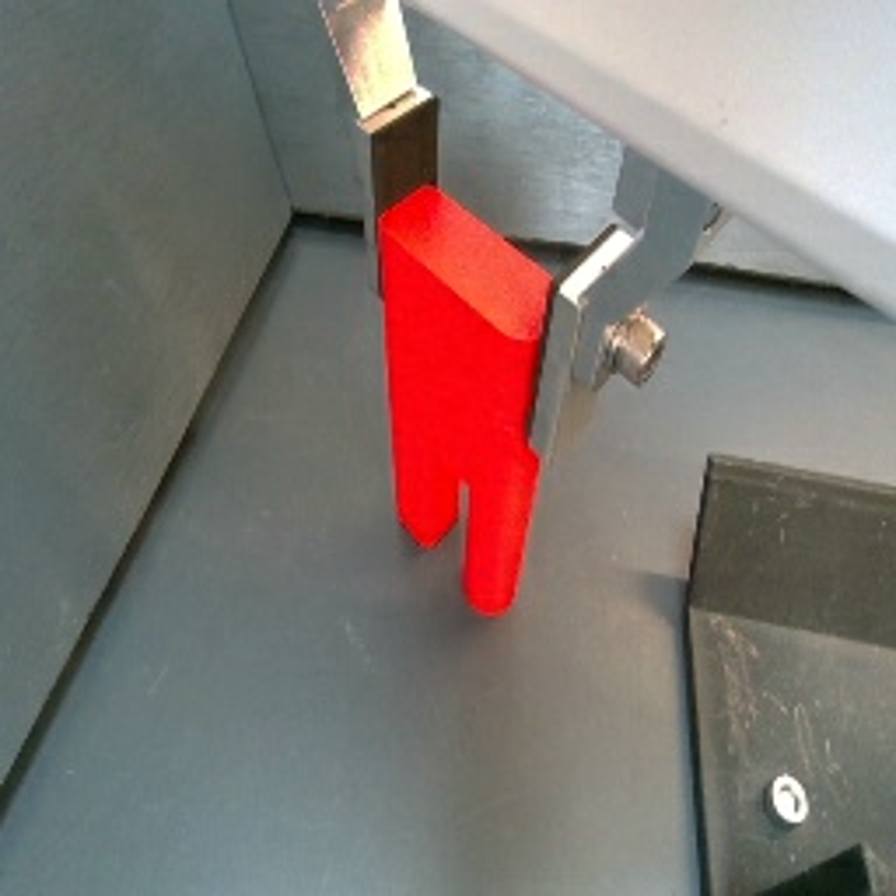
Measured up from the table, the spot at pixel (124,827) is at 0 in.
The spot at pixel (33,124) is 3 in above the table.
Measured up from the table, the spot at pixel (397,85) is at 5 in.
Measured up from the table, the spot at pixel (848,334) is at 0 in.
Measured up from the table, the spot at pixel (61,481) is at 1 in.
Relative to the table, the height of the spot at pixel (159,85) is 3 in.
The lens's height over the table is 7 in.
